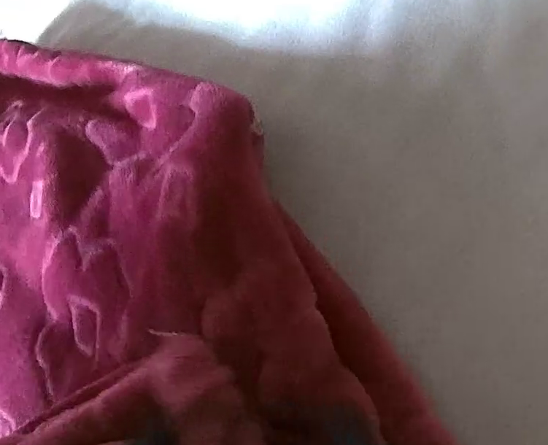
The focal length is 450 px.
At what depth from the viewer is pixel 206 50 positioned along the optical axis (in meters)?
0.23

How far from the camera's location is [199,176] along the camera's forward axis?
0.512ft

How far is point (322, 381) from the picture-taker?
12.5cm

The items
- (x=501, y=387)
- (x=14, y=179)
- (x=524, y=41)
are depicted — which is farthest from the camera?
(x=14, y=179)

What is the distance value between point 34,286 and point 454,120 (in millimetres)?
195

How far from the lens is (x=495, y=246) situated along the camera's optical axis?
140 millimetres

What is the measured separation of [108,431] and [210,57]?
185 millimetres

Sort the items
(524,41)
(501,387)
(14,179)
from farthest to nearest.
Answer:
(14,179) → (524,41) → (501,387)

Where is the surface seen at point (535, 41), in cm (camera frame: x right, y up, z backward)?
(11.3, 8.5, -16.3)

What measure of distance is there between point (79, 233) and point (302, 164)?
0.10 m

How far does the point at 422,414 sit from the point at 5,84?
1.124 feet

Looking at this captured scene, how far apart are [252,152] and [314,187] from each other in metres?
0.03

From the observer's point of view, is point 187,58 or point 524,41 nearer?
point 524,41

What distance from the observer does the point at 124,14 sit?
0.28m

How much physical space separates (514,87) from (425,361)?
114 mm

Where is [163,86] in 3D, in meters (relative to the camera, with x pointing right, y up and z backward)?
(-0.050, 0.065, -0.202)

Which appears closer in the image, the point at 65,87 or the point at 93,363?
the point at 93,363

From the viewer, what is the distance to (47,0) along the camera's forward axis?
355mm

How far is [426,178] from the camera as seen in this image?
158mm

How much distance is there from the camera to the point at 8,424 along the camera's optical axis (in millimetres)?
163

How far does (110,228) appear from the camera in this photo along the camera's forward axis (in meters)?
0.18

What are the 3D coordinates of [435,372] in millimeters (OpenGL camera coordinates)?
(52, -46, -132)
